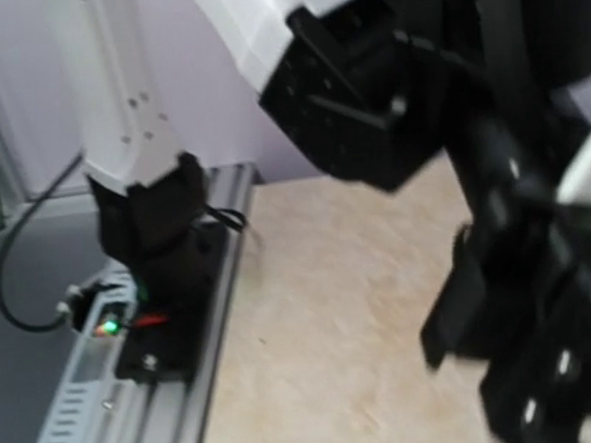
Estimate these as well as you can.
From the camera's viewpoint, the farther of the surface at (59, 366) and the surface at (35, 30) is the surface at (35, 30).
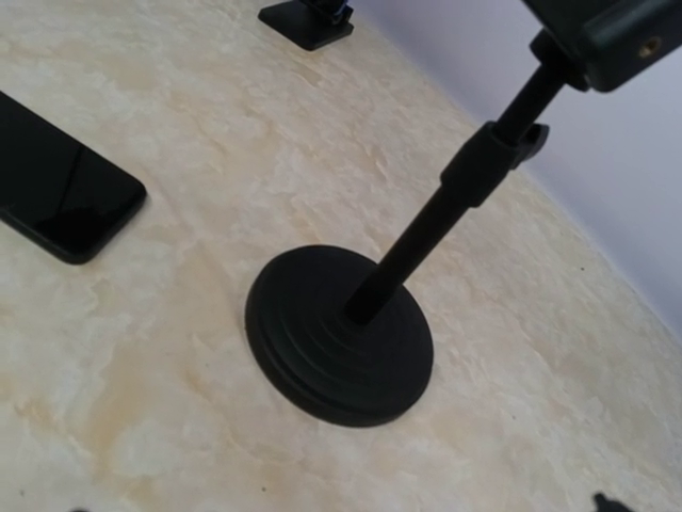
From the camera's viewpoint, the farther of the surface at (372, 411) and the surface at (117, 443) is the surface at (372, 411).
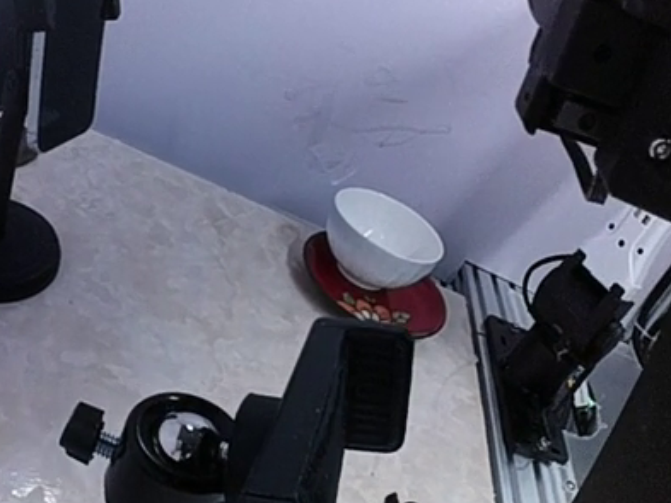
From the camera's viewpoint, the farther of the surface at (234, 9) and the surface at (572, 379) is the surface at (234, 9).
